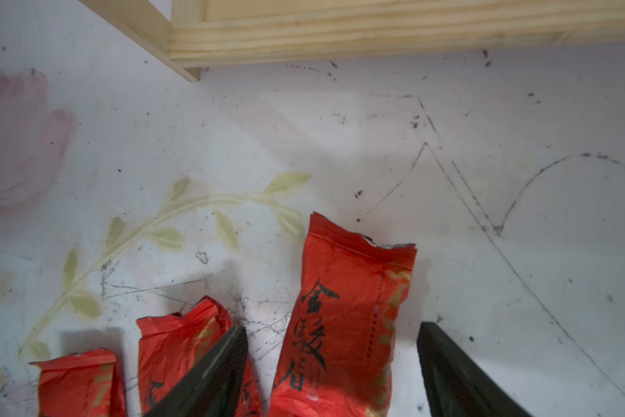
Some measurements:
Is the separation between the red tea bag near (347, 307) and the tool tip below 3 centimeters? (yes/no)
yes
